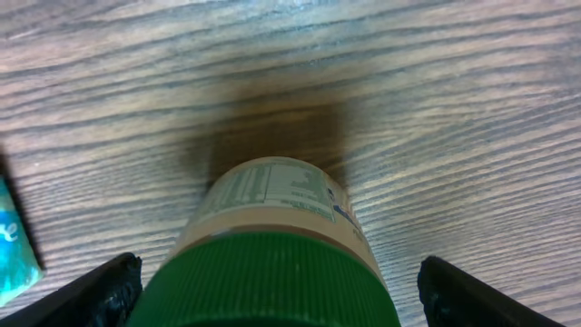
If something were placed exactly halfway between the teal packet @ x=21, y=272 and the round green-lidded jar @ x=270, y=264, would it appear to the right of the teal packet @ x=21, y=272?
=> Yes
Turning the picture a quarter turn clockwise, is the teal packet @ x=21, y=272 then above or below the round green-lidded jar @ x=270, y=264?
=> Above
